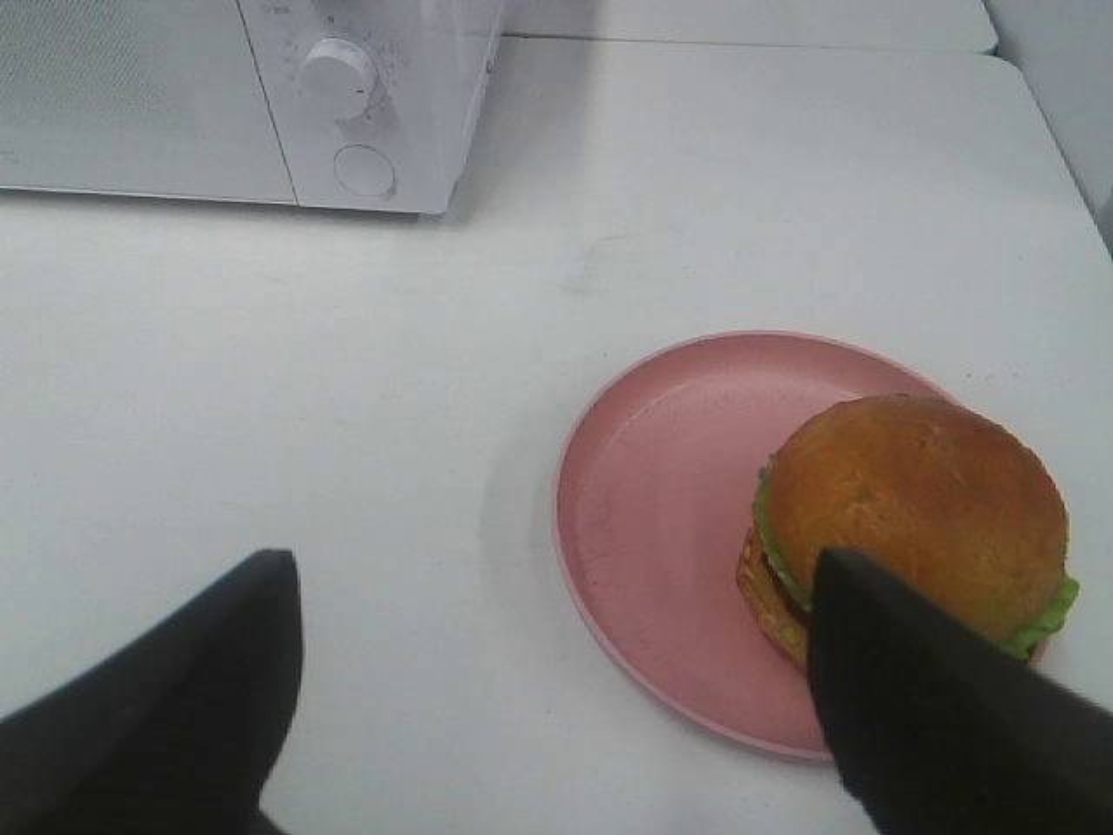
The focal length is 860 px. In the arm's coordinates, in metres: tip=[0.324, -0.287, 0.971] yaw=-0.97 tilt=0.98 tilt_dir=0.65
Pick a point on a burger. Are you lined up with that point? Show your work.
Burger: pixel (912, 505)
Going straight down, the gripper lands: below the image
Error right in the image ≈ 0.108 m
Error up in the image ≈ 0.085 m
Image right, in the arm's axes = (cos(yaw), sin(yaw)) = (cos(-0.97), sin(-0.97)) = (0.565, -0.825)
Image up, in the arm's axes = (-sin(yaw), cos(yaw)) = (0.825, 0.565)
Move = error right × image right + error up × image up = 0.108 × (0.565, -0.825) + 0.085 × (0.825, 0.565) = (0.131, -0.041) m
New position = tip + move = (0.324, -0.287) + (0.131, -0.041) = (0.455, -0.328) m
Distance to move = √(0.131² + (-0.041)²) = 0.137 m
Lined up (within 0.02 m)? 0.137 ≥ 0.02, so no
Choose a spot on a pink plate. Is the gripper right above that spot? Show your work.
Pink plate: pixel (654, 505)
Going straight down, the gripper lands: below the image
Error right in the image ≈ 0.035 m
Error up in the image ≈ 0.143 m
Image right, in the arm's axes = (cos(yaw), sin(yaw)) = (cos(-0.97), sin(-0.97)) = (0.565, -0.825)
Image up, in the arm's axes = (-sin(yaw), cos(yaw)) = (0.825, 0.565)
Move = error right × image right + error up × image up = 0.035 × (0.565, -0.825) + 0.143 × (0.825, 0.565) = (0.138, 0.052) m
New position = tip + move = (0.324, -0.287) + (0.138, 0.052) = (0.462, -0.235) m
Distance to move = √(0.138² + 0.052²) = 0.147 m
Lined up (within 0.02 m)? 0.147 ≥ 0.02, so no
